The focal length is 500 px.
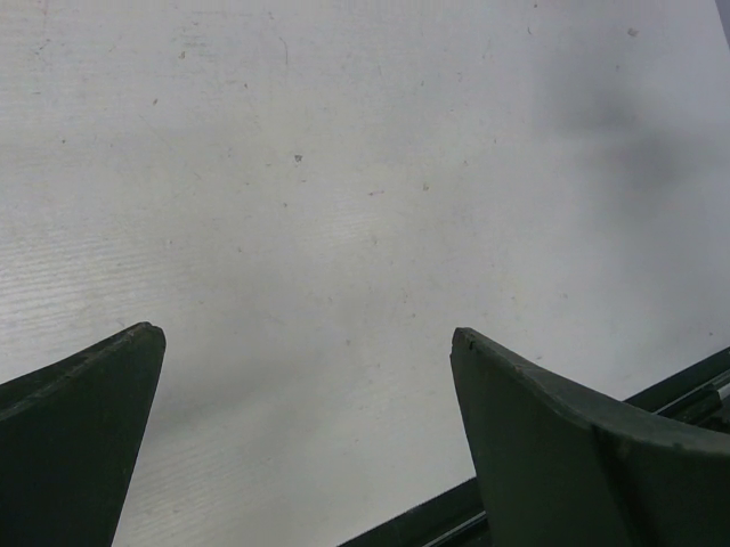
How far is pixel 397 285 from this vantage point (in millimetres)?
318

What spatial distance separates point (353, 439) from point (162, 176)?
0.596ft

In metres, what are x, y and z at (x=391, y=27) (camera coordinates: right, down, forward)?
(0.018, -0.173, 0.351)

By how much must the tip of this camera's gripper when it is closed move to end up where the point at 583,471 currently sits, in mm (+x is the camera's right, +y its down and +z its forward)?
(51, 11, -72)

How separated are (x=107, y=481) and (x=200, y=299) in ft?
0.501

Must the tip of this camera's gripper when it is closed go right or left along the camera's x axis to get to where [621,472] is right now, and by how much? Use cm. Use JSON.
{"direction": "right", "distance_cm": 5.2}

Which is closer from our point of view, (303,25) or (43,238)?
(43,238)

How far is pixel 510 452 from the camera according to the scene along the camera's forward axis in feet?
0.341

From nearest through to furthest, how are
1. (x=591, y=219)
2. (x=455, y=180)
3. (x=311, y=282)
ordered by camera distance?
(x=311, y=282)
(x=455, y=180)
(x=591, y=219)

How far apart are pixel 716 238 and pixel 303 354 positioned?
1.506 feet

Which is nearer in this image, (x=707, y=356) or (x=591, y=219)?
(x=591, y=219)

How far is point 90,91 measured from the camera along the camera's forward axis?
242 mm

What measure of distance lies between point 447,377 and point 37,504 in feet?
0.890

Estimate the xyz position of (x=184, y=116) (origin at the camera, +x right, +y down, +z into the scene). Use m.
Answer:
(-0.100, -0.087, 0.265)

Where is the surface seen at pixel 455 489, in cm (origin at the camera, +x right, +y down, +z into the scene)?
(5.7, 13.7, 31.5)

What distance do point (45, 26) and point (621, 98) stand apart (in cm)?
46.5

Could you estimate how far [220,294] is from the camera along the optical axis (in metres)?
0.260

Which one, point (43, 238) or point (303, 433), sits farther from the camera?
point (303, 433)

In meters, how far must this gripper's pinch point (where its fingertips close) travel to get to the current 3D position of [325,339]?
0.140

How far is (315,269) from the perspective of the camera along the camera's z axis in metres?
0.291

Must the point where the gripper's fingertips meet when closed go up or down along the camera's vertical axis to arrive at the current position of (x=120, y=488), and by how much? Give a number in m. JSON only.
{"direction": "down", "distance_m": 0.034}

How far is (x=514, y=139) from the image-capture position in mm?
395

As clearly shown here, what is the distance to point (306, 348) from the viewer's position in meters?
0.280

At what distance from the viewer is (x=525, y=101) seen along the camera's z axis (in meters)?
0.408

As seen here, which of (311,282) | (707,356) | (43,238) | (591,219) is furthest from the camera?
(707,356)

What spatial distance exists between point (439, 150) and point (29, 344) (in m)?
0.277

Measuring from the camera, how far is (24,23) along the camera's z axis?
231 mm
